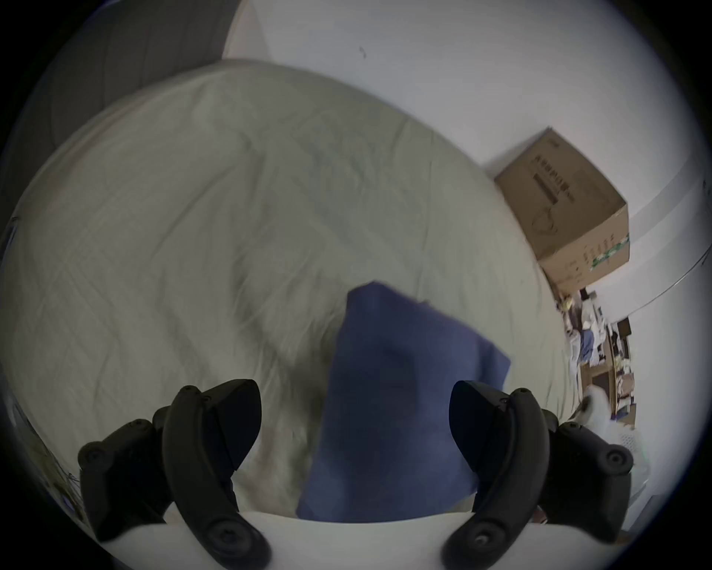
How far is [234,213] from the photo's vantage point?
161mm

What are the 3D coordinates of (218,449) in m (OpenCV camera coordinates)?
(-0.046, 0.055, 0.047)

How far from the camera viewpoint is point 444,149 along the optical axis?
1.965 feet

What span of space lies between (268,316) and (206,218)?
0.345ft

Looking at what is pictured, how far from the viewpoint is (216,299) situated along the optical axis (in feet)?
0.42

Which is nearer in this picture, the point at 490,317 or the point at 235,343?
the point at 235,343

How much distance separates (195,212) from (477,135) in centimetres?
116.9

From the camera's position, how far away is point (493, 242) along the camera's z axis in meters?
0.41

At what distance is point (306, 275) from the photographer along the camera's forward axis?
0.556ft

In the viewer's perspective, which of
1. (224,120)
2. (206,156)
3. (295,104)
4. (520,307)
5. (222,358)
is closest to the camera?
(222,358)

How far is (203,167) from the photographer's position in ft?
0.54

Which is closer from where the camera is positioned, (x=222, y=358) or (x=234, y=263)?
(x=222, y=358)

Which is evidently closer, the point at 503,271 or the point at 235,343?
the point at 235,343

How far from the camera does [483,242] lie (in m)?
0.37

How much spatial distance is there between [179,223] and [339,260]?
0.494 ft

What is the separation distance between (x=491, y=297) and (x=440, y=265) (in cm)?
12.5

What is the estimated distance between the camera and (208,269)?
5.25 inches

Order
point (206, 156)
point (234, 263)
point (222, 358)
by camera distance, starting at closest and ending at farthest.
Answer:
point (222, 358) < point (234, 263) < point (206, 156)

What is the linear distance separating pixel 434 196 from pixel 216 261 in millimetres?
355

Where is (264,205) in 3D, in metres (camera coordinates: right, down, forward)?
(-0.087, -0.077, 0.179)

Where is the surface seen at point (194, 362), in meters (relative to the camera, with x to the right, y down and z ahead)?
(-0.104, 0.049, 0.104)

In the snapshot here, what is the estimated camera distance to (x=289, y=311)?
0.494ft

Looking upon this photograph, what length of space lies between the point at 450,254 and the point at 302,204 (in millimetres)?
212
